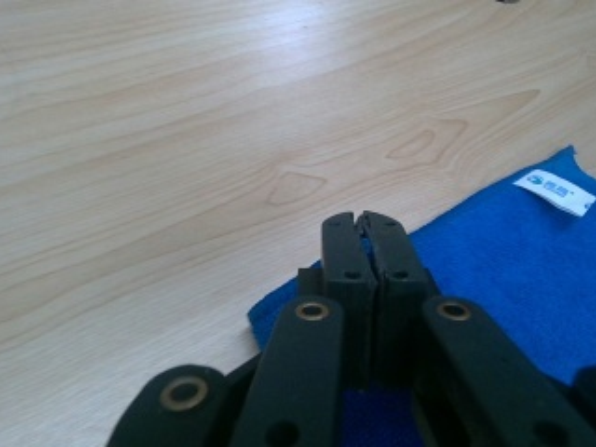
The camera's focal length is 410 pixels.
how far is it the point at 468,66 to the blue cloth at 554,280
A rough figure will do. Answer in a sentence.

The point at 468,66 and the blue cloth at 554,280 sit about 6 inches from each other.

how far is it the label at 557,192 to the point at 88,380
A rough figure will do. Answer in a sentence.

The label at 557,192 and the point at 88,380 sit about 9 inches from each other.

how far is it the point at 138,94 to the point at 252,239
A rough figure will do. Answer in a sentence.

The point at 138,94 and the point at 252,239 sit about 4 inches from each other.

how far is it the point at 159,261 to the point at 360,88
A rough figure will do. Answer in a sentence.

The point at 159,261 and the point at 360,88 sit about 6 inches from each other.

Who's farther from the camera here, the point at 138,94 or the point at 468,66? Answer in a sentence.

When the point at 138,94 and the point at 468,66 are compared by camera distance, the farther is the point at 468,66.

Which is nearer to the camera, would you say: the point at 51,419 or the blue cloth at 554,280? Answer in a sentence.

Of the two, the point at 51,419 and the blue cloth at 554,280, the one nearest the camera is the point at 51,419.

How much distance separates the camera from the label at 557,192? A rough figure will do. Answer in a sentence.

The distance between the lens and the label at 557,192 is 8 inches.

